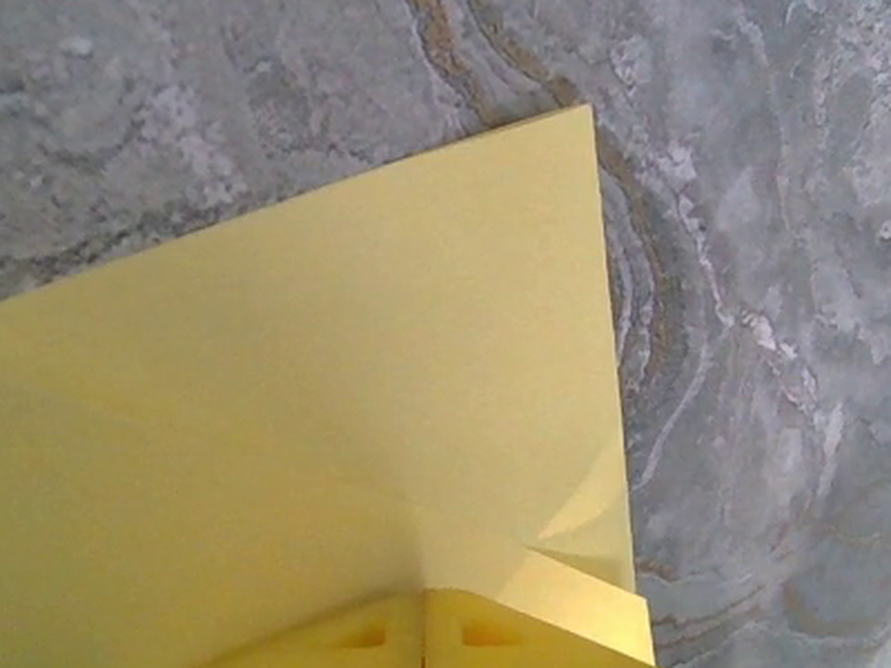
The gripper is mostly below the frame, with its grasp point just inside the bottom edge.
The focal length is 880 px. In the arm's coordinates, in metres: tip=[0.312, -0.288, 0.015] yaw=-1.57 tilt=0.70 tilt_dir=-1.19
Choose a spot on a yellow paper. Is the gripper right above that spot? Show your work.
Yellow paper: at (47, 555)
Going straight down, the gripper lands at: (407, 634)
Offset right in the image ≈ -0.036 m
Offset up in the image ≈ 0.020 m
Image right, in the arm's axes = (cos(yaw), sin(yaw)) = (cos(-1.57), sin(-1.57)) = (0.001, -1.000)
Image up, in the arm's axes = (-sin(yaw), cos(yaw)) = (1.000, 0.001)
Move = offset right × image right + offset up × image up = -0.036 × (0.001, -1.000) + 0.020 × (1.000, 0.001) = (0.020, 0.036) m
Goal = tip + move = (0.312, -0.288) + (0.020, 0.036) = (0.332, -0.252) m
Length of the move = √(0.020² + 0.036²) = 0.041 m
Lined up (within 0.02 m)? 0.041 ≥ 0.02, so no
